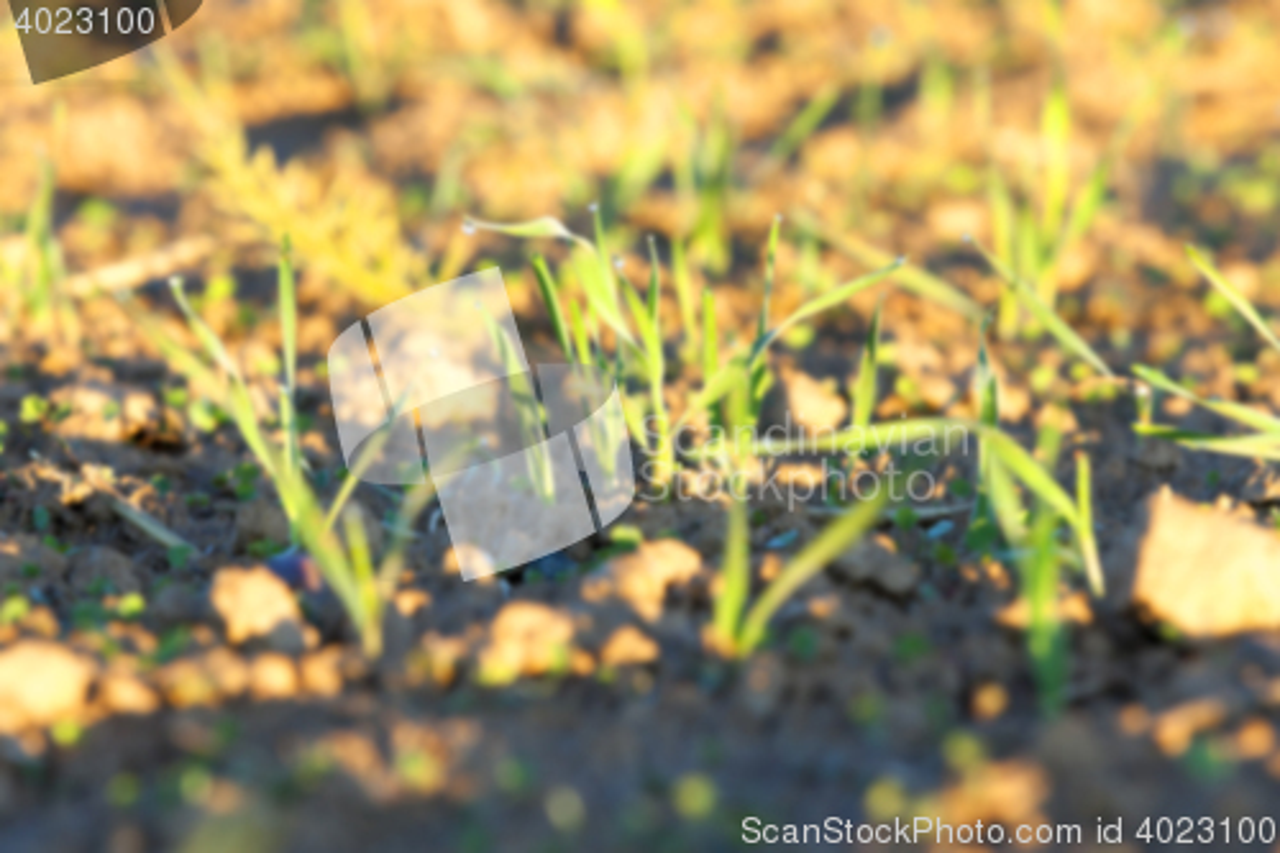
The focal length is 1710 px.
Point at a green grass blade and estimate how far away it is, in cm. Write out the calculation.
Location: (288, 354)
Edge pixels: (285, 236), (295, 470)
Apparent size = √((295 - 285)² + (470 - 236)²) = 234 px
Physical size ≈ 5.7 cm
Distance from the camera = focal length · physical size / apparent size = 1710 · 5.7 / 234 = 41.7 cm
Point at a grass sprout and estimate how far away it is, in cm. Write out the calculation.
Location: (290, 470)
Edge pixels: (177, 280), (377, 654)
Apparent size = √((377 - 177)² + (654 - 280)²) = 424 px
Physical size ≈ 9.6 cm
Distance from the camera = focal length · physical size / apparent size = 1710 · 9.6 / 424 = 38.7 cm
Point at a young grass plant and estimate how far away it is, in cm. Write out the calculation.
Location: (651, 334)
Edge pixels: (467, 226), (769, 370)
Apparent size = √((769 - 467)² + (370 - 226)²) = 335 px
Physical size ≈ 8.3 cm
Distance from the camera = focal length · physical size / apparent size = 1710 · 8.3 / 335 = 42.4 cm
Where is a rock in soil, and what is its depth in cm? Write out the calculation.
Location: (106, 411)
Edge pixels: (52, 400), (160, 416)
Apparent size = √((160 - 52)² + (416 - 400)²) = 109 px
Physical size ≈ 2.9 cm
Distance from the camera = focal length · physical size / apparent size = 1710 · 2.9 / 109 = 45.5 cm
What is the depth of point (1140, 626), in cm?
36.6
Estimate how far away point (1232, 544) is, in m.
0.358
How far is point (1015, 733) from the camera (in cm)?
34.3
